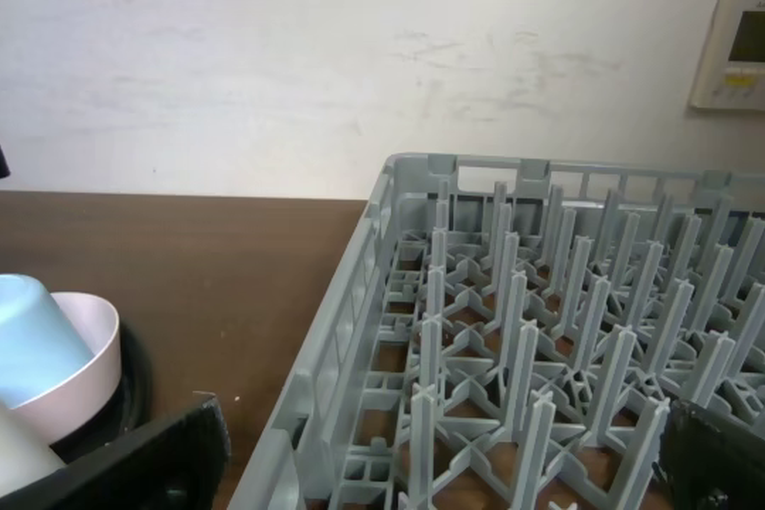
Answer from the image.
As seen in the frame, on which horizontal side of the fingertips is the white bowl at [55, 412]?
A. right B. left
B
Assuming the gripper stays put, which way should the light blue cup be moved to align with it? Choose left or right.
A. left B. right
B
